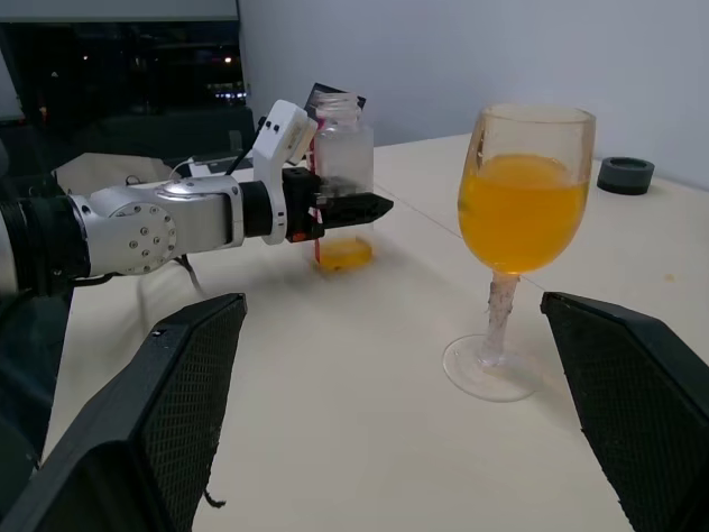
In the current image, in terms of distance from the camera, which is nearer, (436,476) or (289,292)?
(436,476)

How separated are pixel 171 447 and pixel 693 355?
0.263ft

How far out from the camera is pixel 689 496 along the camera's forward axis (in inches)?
2.47

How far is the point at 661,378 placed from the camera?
0.067 m

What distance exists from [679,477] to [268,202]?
13.37 inches

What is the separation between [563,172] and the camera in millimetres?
222

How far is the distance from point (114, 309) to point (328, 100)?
0.254 metres

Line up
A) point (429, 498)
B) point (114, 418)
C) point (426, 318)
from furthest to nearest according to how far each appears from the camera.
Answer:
point (426, 318), point (429, 498), point (114, 418)

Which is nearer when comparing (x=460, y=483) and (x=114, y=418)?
(x=114, y=418)

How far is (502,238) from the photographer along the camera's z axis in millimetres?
242

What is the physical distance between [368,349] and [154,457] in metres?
0.276

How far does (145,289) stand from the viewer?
0.403 m

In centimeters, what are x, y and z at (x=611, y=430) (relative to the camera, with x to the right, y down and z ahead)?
(4.6, 2.9, 7.9)

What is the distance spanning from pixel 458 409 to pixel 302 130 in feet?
0.780

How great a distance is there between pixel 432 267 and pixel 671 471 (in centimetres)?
37.2

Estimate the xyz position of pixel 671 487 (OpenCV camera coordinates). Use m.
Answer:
(0.046, 0.032, 0.065)

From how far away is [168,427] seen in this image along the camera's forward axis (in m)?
0.064

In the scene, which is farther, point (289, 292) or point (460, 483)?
point (289, 292)

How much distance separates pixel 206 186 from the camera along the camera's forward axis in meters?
0.347

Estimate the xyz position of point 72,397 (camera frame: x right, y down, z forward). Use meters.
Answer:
(-0.185, 0.087, 0.288)

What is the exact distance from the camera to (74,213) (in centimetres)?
29.5

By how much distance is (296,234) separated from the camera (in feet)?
1.299

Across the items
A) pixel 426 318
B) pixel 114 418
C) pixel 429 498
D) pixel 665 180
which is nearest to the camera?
pixel 114 418
